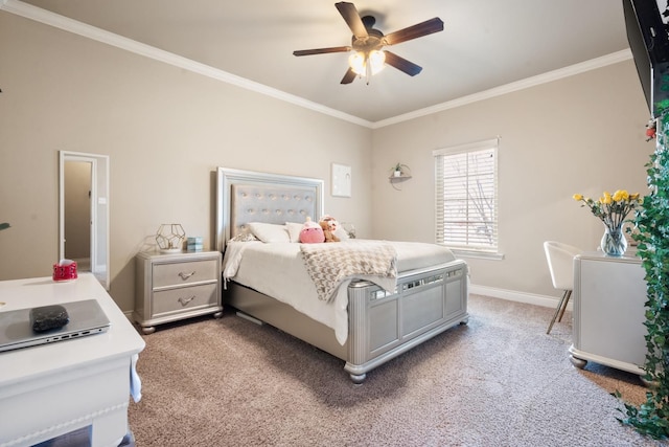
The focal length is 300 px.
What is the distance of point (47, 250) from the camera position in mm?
2633

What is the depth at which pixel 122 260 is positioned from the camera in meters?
3.00

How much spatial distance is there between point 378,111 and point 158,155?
326 centimetres

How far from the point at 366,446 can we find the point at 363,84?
3.77 meters

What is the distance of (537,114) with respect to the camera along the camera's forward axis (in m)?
3.69

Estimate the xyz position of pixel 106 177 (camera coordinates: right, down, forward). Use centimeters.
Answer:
(-215, -43, 286)

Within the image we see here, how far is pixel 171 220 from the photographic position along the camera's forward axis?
3289 millimetres

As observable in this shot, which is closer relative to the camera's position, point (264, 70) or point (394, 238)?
point (264, 70)

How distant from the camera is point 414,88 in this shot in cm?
399

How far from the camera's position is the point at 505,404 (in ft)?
5.74

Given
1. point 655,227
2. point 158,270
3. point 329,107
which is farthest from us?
point 329,107

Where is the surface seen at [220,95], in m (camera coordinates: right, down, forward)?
(-1.37, -1.53, 3.63)

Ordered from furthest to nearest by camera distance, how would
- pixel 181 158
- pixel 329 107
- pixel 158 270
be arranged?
pixel 329 107
pixel 181 158
pixel 158 270

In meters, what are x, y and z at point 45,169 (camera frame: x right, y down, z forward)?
(-2.50, -0.47, 2.62)

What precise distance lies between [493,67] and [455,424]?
11.7 ft

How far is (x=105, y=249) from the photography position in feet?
9.36

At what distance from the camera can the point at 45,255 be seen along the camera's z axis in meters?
2.62

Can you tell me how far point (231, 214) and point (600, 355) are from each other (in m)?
3.53

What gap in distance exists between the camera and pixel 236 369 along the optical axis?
2.15 metres

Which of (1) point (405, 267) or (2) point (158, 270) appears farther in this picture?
(2) point (158, 270)

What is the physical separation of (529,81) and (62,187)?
16.7 ft

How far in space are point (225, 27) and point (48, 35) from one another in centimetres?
149

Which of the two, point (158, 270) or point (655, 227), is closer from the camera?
point (655, 227)
